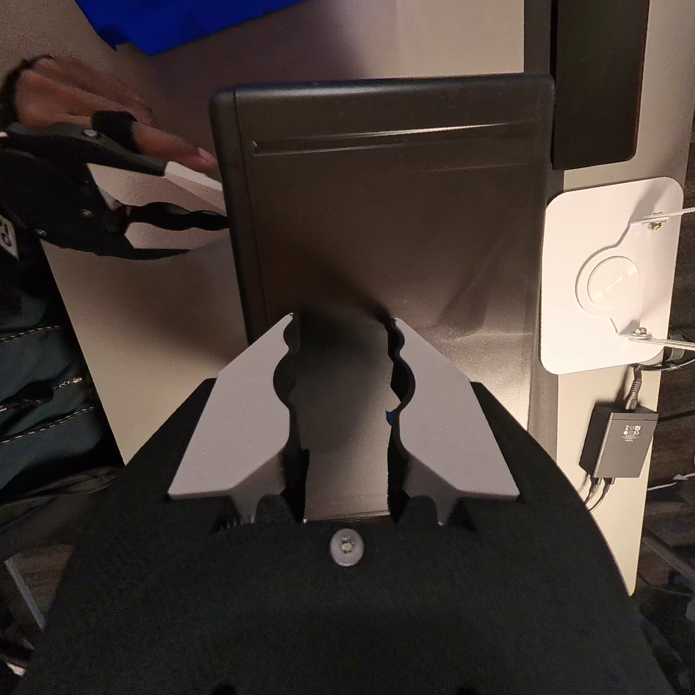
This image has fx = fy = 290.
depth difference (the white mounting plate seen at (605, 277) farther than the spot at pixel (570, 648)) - 32.1 cm
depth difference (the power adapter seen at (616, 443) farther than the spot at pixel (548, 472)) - 33.1 cm
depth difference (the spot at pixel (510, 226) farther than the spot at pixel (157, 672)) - 11.1 cm
